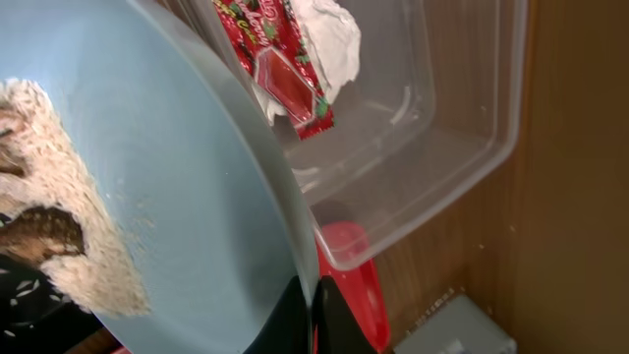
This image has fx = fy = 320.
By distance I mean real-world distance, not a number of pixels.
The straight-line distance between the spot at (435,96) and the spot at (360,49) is 0.11 meters.
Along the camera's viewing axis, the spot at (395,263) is 0.44 meters out.
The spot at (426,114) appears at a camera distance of 0.34 meters.
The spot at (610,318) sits 0.51 meters from the camera.
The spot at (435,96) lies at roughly 0.33 meters from the camera.
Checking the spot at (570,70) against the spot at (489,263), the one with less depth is the spot at (570,70).
